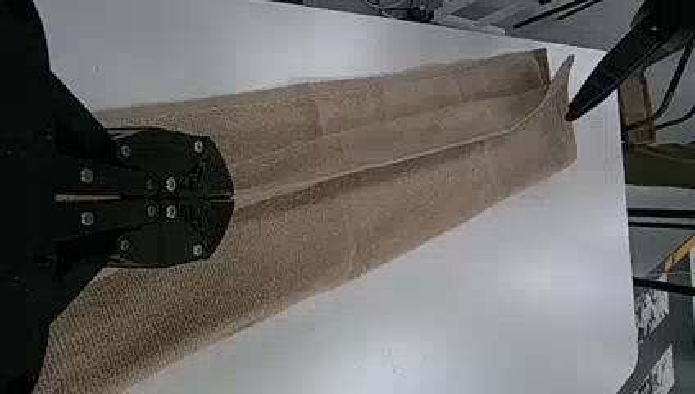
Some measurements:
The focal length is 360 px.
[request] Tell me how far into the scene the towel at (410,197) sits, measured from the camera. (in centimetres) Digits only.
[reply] 32.8
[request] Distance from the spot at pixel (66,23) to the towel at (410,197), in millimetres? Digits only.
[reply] 268
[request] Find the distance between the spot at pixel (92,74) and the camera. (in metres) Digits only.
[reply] 0.202
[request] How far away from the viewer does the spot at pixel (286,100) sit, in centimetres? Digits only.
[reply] 26.5
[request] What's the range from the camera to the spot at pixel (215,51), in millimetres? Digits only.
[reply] 239
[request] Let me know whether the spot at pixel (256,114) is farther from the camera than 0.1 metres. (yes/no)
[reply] Yes.
